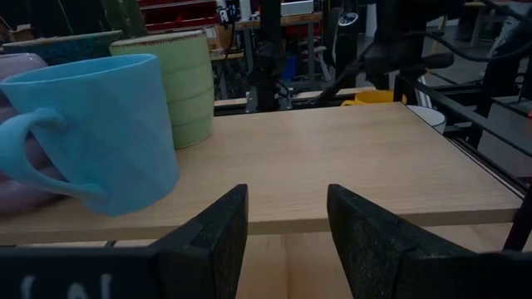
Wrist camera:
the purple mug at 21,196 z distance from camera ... 18.9 centimeters
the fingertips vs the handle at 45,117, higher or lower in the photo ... lower
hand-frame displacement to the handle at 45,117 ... left: 12.7 centimeters, up: 2.5 centimeters and forward: 4.1 centimeters
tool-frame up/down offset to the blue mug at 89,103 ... up: 3.1 centimeters
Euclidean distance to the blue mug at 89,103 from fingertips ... 12.4 centimeters
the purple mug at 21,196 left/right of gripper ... left
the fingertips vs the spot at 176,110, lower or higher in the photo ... lower
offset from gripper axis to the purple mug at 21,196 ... left: 18.6 centimeters and down: 3.9 centimeters
